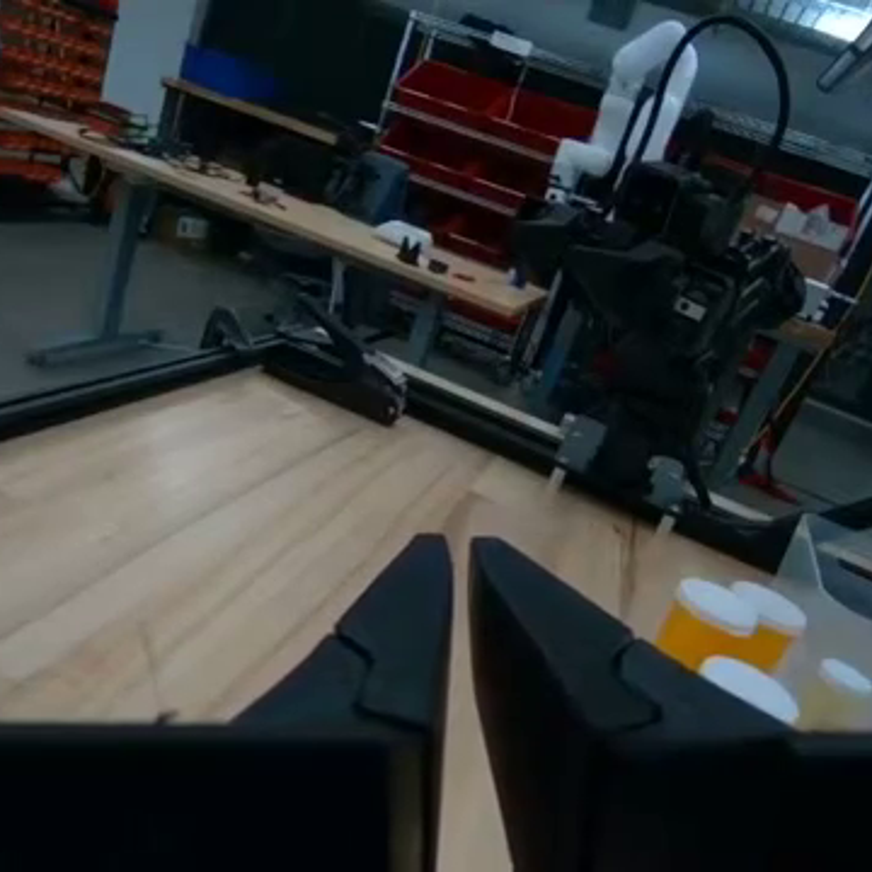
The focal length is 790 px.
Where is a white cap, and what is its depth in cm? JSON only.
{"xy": [710, 601], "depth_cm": 44.6}
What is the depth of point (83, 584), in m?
0.382
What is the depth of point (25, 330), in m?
2.909
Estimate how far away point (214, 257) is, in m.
4.666
